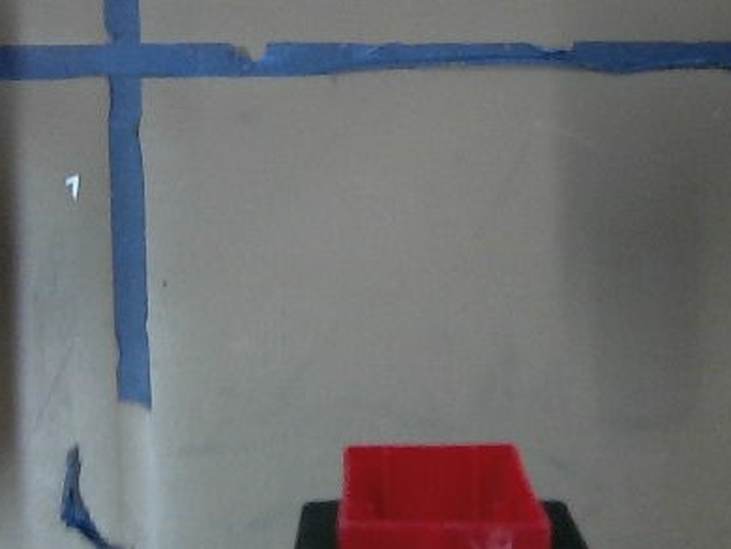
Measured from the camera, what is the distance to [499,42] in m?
0.249

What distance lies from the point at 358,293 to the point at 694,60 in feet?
0.394

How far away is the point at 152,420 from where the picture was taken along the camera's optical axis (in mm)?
268

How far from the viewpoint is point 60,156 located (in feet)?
0.839

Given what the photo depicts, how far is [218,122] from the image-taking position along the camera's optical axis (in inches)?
9.99

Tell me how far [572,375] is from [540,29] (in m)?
0.104

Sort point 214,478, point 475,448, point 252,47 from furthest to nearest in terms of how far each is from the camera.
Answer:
point 214,478 → point 252,47 → point 475,448

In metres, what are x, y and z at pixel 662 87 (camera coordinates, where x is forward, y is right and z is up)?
(0.251, 0.087, 0.055)

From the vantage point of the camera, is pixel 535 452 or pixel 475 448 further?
pixel 535 452

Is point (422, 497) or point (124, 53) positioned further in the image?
point (124, 53)

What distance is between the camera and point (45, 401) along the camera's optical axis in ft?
0.878

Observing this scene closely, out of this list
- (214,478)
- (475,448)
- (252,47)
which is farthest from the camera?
(214,478)

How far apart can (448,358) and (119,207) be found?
0.357 feet

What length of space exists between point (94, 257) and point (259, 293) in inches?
1.98

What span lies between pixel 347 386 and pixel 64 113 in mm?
117

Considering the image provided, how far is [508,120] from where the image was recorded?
0.253 metres

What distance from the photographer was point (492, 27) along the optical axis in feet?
0.816

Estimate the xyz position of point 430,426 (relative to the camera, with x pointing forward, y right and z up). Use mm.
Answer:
(268, 20, -46)

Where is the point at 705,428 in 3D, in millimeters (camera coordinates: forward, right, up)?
(267, 104, -47)

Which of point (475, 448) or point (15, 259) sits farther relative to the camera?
point (15, 259)

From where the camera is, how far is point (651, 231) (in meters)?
0.258

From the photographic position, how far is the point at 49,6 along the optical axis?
249mm

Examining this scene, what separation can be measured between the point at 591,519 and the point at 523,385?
0.048 m
